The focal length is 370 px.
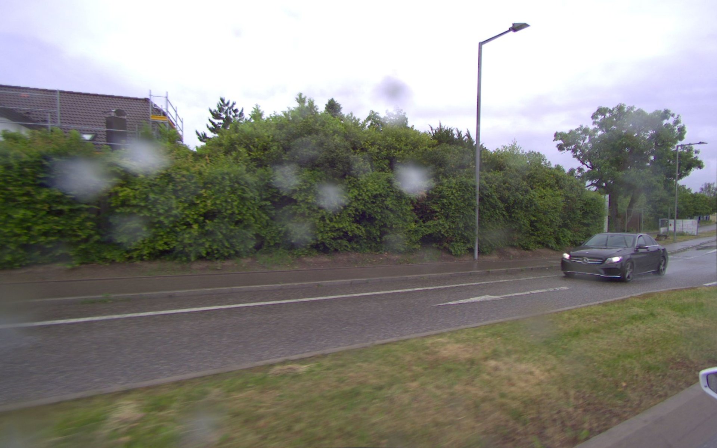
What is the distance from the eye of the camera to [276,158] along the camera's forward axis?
11268 millimetres

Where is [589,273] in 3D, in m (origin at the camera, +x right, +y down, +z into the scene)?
(7.31, 1.44, 11.80)

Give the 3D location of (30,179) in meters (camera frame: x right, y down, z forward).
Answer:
(-7.02, -0.96, 7.80)

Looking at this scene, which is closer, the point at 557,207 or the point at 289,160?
the point at 289,160

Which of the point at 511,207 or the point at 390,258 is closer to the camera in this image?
the point at 390,258

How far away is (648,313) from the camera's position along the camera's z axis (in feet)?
18.2

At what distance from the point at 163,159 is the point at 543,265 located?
13411 mm

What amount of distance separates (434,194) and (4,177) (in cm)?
1204

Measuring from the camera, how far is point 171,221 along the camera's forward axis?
29.6 feet

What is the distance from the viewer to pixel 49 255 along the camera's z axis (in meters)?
8.26

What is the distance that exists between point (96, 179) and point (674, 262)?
61.8ft

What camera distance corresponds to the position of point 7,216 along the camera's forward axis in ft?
24.8

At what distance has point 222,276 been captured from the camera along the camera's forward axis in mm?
9750

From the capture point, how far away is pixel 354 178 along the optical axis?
39.3ft

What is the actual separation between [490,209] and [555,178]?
6.88 metres

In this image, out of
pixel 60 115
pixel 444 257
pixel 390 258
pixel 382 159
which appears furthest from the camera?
pixel 60 115

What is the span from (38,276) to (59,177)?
2.09 m

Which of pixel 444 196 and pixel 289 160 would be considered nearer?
pixel 289 160

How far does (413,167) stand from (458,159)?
1.85m

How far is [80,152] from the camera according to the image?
842 centimetres

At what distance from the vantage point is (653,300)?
22.1 feet

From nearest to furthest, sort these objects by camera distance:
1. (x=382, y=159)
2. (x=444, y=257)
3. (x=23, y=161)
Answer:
1. (x=23, y=161)
2. (x=444, y=257)
3. (x=382, y=159)

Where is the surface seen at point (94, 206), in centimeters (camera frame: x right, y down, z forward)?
(-593, -44, 818)
